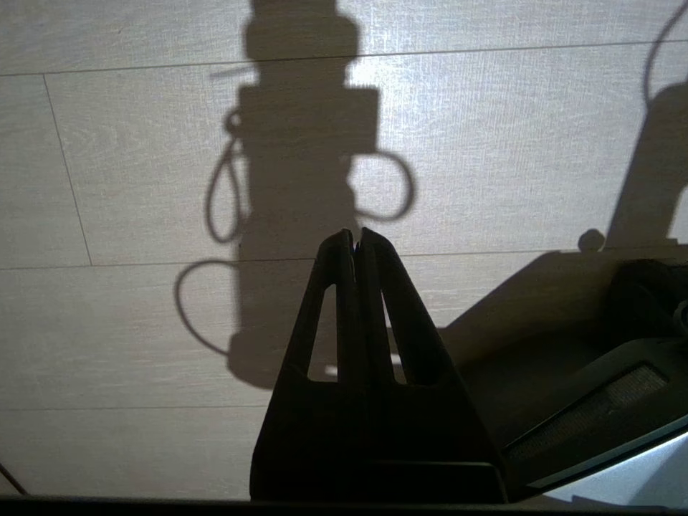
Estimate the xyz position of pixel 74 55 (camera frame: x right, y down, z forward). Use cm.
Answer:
(-24.5, -18.4, 41.1)

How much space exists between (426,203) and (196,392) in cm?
35.3

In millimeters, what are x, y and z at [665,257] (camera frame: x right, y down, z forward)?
(332, 0, 506)

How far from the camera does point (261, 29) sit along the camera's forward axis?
0.410m

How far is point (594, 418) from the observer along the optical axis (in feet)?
1.052

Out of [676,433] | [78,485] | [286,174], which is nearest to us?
[676,433]

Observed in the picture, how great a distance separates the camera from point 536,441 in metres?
0.341

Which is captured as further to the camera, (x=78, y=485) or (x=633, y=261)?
(x=78, y=485)

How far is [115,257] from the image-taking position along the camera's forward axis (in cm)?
48.7

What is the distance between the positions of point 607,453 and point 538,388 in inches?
5.21

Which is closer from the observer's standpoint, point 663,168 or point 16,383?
point 663,168

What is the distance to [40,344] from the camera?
1.736 ft

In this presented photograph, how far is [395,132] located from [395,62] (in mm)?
61

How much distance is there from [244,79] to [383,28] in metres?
0.130

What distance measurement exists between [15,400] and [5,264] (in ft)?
0.648

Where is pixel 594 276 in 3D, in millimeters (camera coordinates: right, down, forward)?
(264, 19, 512)

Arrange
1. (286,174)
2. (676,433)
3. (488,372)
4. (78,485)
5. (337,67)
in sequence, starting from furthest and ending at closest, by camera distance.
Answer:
(78,485) > (488,372) > (286,174) > (337,67) > (676,433)

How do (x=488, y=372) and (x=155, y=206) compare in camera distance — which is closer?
(x=155, y=206)

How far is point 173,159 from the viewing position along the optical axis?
449 millimetres

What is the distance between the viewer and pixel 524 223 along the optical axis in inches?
19.19

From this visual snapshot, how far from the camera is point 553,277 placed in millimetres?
511

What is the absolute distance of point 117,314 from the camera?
514 millimetres

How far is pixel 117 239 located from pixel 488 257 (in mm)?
389
